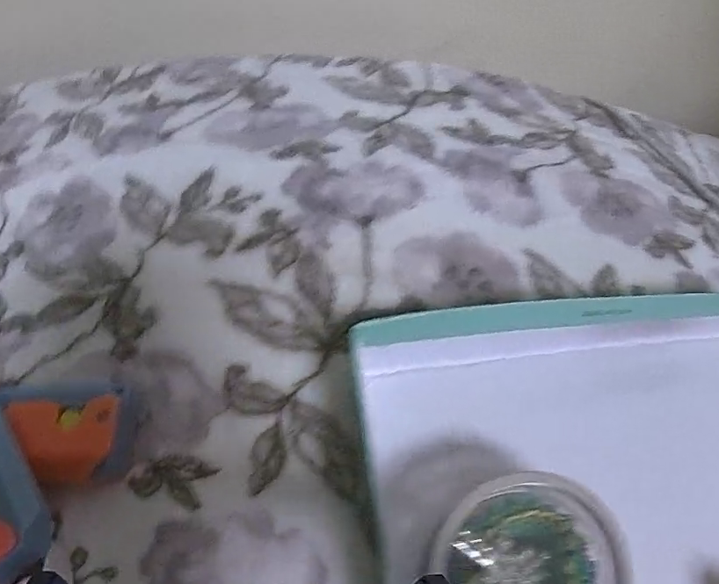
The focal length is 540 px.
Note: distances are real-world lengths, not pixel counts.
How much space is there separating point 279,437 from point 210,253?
10.1 cm

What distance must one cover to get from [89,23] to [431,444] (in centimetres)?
39.8

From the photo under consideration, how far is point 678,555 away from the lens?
0.172 metres

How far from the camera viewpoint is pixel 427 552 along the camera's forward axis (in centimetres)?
17.1

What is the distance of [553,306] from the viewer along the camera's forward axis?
0.676 ft

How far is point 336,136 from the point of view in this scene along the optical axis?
31.2 centimetres

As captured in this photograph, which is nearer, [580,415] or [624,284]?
[580,415]

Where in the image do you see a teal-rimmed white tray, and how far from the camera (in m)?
(577, 376), 0.219 m

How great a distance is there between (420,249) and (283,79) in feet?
0.579

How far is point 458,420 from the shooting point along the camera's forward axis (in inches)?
7.99

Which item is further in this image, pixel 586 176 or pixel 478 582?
pixel 586 176

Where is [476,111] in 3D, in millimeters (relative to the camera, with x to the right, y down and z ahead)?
(80, -120, 339)

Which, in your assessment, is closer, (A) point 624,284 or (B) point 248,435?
(B) point 248,435

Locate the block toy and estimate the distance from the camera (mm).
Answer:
[14,480], 138 mm

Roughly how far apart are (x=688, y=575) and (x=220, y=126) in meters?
0.336

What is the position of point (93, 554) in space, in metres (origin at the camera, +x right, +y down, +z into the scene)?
(-0.096, 0.094, 0.163)

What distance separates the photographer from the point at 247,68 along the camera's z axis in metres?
0.366

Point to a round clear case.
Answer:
(530, 570)

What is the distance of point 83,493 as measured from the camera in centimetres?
17.7

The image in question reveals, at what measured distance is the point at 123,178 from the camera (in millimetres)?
285
